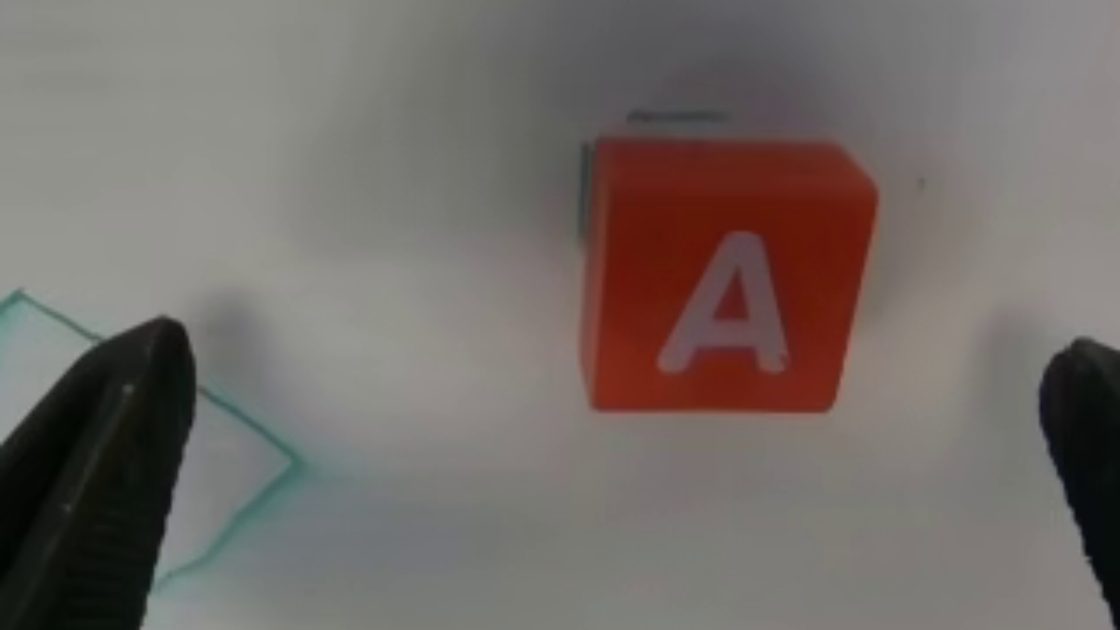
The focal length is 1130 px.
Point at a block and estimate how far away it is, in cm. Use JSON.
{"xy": [726, 278], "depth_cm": 12.5}
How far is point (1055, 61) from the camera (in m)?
0.13
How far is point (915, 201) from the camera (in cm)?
13.9
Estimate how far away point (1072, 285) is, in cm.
14.7
